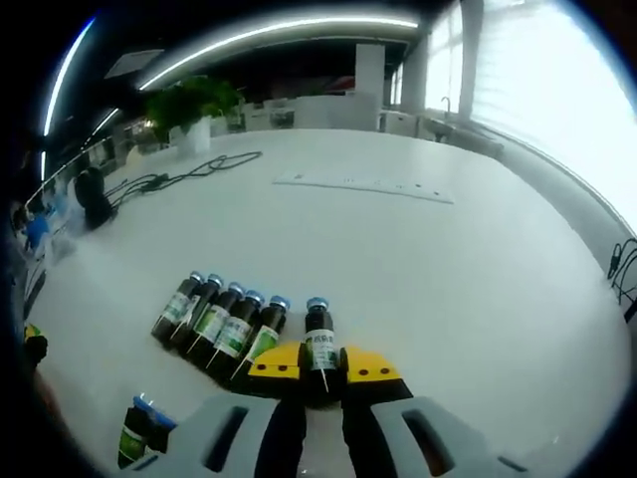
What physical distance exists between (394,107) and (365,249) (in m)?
4.787

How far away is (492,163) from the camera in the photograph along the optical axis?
57.5 cm

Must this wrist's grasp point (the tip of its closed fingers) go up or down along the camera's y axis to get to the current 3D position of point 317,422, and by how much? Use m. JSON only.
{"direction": "down", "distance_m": 0.044}

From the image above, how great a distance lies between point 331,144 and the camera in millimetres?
525

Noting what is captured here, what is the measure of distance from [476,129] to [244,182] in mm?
1883

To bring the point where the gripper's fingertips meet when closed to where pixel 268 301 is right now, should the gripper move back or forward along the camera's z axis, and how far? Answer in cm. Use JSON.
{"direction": "forward", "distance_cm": 2.6}

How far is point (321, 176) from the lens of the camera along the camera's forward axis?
0.341m

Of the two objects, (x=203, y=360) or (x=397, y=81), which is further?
(x=397, y=81)

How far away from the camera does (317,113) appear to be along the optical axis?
1027 millimetres

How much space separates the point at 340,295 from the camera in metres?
0.160

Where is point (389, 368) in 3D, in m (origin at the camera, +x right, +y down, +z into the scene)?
(0.026, 0.054, 0.077)

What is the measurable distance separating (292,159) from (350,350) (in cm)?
41.1

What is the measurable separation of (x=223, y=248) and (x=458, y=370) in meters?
0.235

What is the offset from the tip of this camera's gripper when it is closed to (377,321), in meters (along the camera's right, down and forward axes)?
(0.023, -0.001, 0.014)

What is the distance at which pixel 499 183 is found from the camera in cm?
39.9

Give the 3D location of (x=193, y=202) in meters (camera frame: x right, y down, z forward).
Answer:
(-0.222, -0.068, 0.285)

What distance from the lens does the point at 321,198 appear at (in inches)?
11.03

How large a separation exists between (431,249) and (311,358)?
6.49 inches

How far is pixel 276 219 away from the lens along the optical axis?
240 millimetres

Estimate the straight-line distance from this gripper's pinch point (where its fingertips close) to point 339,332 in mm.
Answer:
10

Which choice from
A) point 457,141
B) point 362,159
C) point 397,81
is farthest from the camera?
point 397,81

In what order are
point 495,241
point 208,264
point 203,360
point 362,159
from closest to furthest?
point 203,360
point 208,264
point 495,241
point 362,159

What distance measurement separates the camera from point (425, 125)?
1.885 metres

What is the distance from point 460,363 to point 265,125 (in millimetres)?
4402

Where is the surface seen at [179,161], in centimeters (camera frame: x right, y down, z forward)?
(-49.1, -27.1, 51.8)

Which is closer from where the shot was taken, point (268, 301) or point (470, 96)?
point (268, 301)

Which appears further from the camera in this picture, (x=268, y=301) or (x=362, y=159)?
(x=362, y=159)
